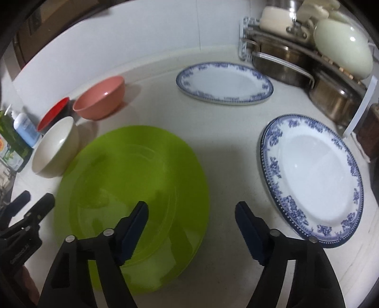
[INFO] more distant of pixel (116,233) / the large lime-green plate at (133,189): The large lime-green plate at (133,189)
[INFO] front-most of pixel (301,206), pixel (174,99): Pixel (301,206)
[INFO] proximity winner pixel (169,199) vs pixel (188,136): Pixel (169,199)
